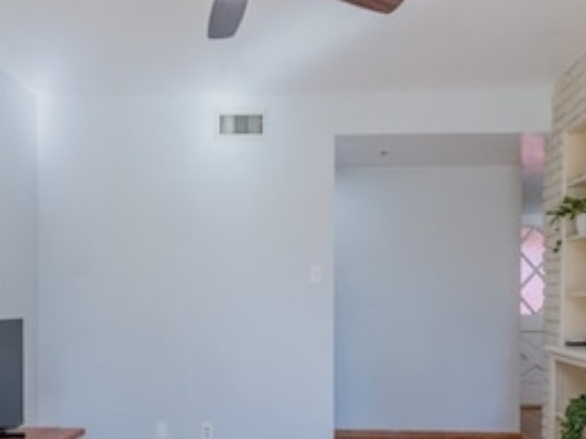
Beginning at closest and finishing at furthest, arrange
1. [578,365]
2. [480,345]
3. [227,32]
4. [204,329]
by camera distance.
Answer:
1. [227,32]
2. [578,365]
3. [204,329]
4. [480,345]

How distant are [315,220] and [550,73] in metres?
1.75

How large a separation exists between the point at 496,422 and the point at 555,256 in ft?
6.29

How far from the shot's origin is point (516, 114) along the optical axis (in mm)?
4386

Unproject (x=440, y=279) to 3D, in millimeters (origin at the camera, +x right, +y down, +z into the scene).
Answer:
(1318, 563, 5559)

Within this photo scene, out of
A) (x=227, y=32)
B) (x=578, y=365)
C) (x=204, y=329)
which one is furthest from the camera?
(x=204, y=329)

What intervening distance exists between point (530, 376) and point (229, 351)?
3790 mm

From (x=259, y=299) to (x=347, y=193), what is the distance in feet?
5.72

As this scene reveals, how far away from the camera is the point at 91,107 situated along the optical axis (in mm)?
4587

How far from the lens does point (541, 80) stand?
423 centimetres

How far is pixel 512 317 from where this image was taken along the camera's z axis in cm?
545

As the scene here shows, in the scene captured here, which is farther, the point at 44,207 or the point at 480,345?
the point at 480,345

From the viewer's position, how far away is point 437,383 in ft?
17.8

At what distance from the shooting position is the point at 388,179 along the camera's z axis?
225 inches

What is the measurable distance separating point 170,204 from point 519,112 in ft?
8.13

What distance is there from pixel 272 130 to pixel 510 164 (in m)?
2.25

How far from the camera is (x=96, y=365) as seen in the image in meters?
4.35

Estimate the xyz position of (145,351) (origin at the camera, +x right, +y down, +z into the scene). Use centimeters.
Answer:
(-105, 96, 435)

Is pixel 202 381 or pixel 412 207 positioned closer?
pixel 202 381

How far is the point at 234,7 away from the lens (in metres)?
2.59

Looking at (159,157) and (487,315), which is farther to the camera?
(487,315)

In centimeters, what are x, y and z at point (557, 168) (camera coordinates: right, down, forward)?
(174, -31, 419)

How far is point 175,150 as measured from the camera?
4510 mm
